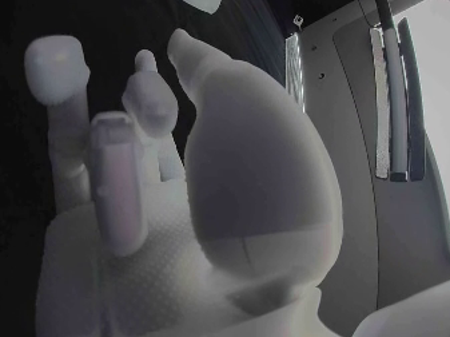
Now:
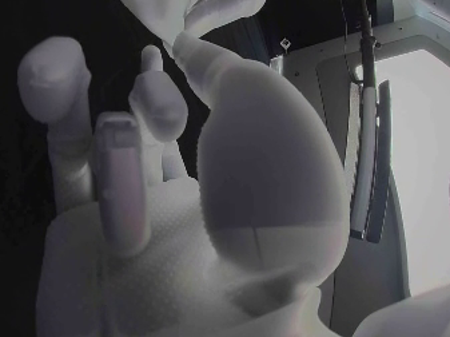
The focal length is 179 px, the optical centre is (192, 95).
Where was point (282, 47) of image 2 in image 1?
[295, 25]
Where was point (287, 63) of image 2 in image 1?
[302, 40]
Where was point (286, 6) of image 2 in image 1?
out of view
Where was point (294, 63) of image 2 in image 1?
[309, 38]
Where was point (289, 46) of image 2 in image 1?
[301, 22]
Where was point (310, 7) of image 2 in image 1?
out of view
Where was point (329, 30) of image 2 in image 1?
out of view
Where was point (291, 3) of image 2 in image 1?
out of view
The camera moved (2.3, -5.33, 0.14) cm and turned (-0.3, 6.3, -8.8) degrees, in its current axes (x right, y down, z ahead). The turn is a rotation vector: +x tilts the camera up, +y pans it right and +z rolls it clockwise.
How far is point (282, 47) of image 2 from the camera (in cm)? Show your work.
Same point in image 1: (295, 25)
Lens distortion: too large to triangulate
Depth ≈ 255.6 cm
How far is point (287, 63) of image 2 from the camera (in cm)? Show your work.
Same point in image 1: (302, 40)
Lens distortion: too large to triangulate
Depth ≈ 236.8 cm
